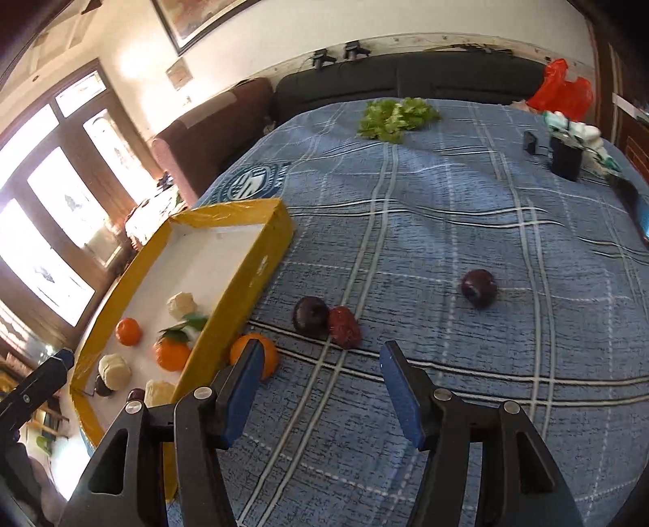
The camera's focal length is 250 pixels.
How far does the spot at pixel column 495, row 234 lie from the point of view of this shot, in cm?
18.4 cm
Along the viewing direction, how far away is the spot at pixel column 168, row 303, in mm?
221 mm
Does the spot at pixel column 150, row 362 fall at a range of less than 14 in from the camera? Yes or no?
Yes
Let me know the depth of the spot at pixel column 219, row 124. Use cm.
115.7 cm
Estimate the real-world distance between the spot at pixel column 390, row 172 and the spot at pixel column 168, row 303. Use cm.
29.6 cm
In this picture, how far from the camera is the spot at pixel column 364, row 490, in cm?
10.7 cm
